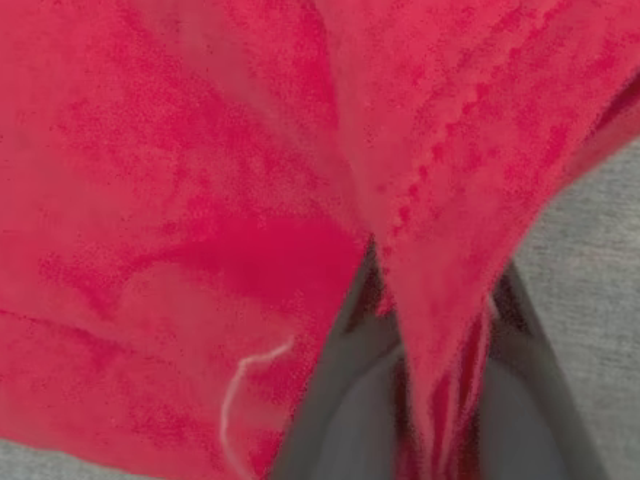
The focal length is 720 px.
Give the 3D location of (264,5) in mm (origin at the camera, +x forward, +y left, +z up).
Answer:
(132, 11, 44)

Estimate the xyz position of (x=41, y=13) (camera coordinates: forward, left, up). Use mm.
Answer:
(181, 69, 56)

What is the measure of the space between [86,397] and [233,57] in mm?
97

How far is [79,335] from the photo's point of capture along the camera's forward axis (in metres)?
0.191

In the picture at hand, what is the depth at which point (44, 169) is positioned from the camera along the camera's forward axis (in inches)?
7.30

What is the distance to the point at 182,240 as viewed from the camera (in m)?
0.174

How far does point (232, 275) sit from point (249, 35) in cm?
5.9

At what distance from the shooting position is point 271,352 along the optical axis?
0.166 m

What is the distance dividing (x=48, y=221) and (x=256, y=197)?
57 mm

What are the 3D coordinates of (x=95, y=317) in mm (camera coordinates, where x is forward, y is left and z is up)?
(183, 53, -18)

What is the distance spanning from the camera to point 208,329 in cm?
17.1

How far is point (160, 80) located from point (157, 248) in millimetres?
39

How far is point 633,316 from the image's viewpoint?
0.146 metres

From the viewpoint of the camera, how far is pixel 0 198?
0.191 m

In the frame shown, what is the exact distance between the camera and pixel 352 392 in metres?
0.073

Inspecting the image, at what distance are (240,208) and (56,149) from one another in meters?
0.052

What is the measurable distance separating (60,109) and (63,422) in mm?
78

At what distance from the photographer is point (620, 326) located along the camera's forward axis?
0.147 meters
